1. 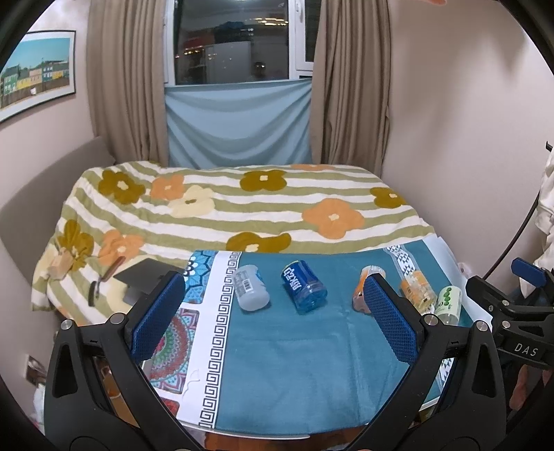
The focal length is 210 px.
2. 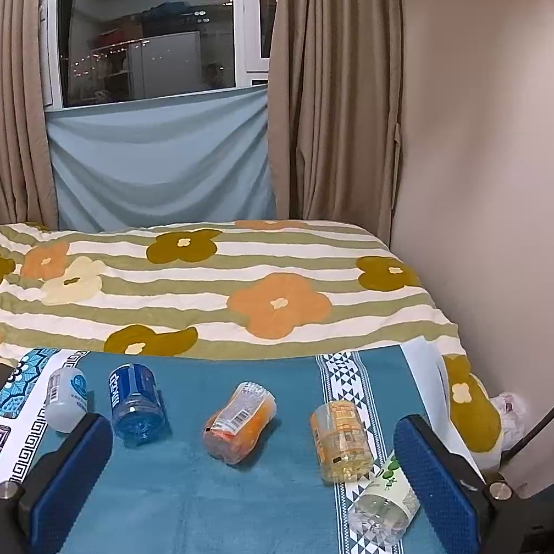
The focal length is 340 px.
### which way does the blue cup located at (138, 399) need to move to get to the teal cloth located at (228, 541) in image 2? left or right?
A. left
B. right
B.

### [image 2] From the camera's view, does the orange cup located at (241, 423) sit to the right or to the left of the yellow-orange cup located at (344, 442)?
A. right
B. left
B.

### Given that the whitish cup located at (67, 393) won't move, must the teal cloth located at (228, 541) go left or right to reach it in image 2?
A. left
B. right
A.

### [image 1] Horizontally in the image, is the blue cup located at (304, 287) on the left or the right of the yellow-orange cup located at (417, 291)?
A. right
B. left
B.

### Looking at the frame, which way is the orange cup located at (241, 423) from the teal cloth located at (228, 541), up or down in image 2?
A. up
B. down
A.

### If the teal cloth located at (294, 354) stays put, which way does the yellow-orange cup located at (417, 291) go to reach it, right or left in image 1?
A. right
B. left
B.

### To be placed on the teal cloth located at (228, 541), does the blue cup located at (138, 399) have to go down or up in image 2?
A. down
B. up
A.

